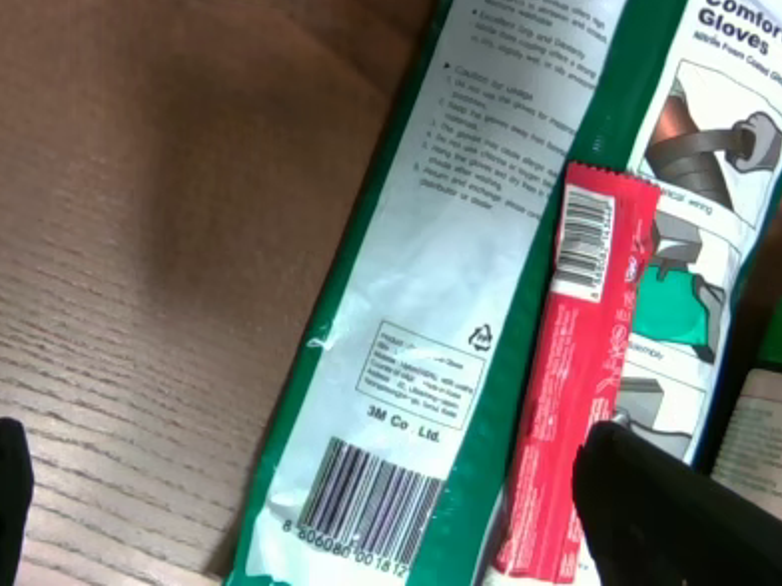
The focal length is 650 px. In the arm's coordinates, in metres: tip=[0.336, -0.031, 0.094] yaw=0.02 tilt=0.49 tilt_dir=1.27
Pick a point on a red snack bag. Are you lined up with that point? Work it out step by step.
Red snack bag: pixel (609, 200)
Going straight down, the gripper lands at: (238, 338)
Gap right in the picture ≈ 0.110 m
Gap up in the picture ≈ 0.043 m
Picture right, in the arm's axes = (cos(yaw), sin(yaw)) = (cos(0.02), sin(0.02)) = (1.000, 0.020)
Picture up, in the arm's axes = (-sin(yaw), cos(yaw)) = (-0.020, 1.000)
Move = gap right × picture right + gap up × picture up = 0.110 × (1.000, 0.020) + 0.043 × (-0.020, 1.000) = (0.109, 0.045) m
New position = tip + move = (0.336, -0.031) + (0.109, 0.045) = (0.445, 0.014) m
Length of the move = √(0.109² + 0.045²) = 0.118 m
Lined up (within 0.02 m)? 0.118 ≥ 0.02, so no
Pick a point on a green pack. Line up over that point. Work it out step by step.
Green pack: pixel (645, 10)
Going straight down, the gripper lands at: (238, 338)
Gap right in the picture ≈ 0.124 m
Gap up in the picture ≈ 0.103 m
Picture right, in the arm's axes = (cos(yaw), sin(yaw)) = (cos(0.02), sin(0.02)) = (1.000, 0.020)
Picture up, in the arm's axes = (-sin(yaw), cos(yaw)) = (-0.020, 1.000)
Move = gap right × picture right + gap up × picture up = 0.124 × (1.000, 0.020) + 0.103 × (-0.020, 1.000) = (0.122, 0.105) m
New position = tip + move = (0.336, -0.031) + (0.122, 0.105) = (0.458, 0.074) m
Length of the move = √(0.122² + 0.105²) = 0.161 m
Lined up before the move (within 0.02 m)? 0.161 ≥ 0.02, so no
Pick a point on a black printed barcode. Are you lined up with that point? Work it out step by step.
Black printed barcode: pixel (370, 503)
Going straight down, the gripper lands at: (238, 338)
Gap right in the picture ≈ 0.038 m
Gap up in the picture ≈ -0.048 m
Picture right, in the arm's axes = (cos(yaw), sin(yaw)) = (cos(0.02), sin(0.02)) = (1.000, 0.020)
Picture up, in the arm's axes = (-sin(yaw), cos(yaw)) = (-0.020, 1.000)
Move = gap right × picture right + gap up × picture up = 0.038 × (1.000, 0.020) + (-0.048) × (-0.020, 1.000) = (0.039, -0.047) m
New position = tip + move = (0.336, -0.031) + (0.039, -0.047) = (0.375, -0.078) m
Length of the move = √(0.039² + (-0.047)²) = 0.061 m
Lined up (within 0.02 m)? 0.061 ≥ 0.02, so no
